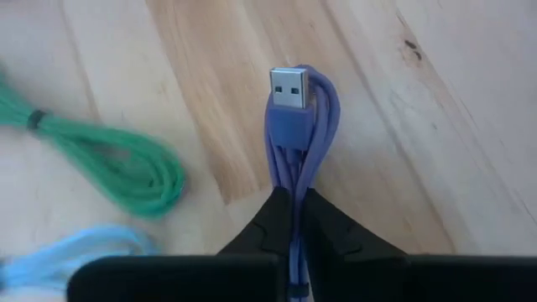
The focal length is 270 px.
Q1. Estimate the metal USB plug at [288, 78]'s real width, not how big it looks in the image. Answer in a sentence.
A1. The width of the metal USB plug at [288, 78] is 1.3 cm.

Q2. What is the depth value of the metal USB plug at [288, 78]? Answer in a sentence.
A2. The distance from the camera to the metal USB plug at [288, 78] comes out to 9.5 cm.

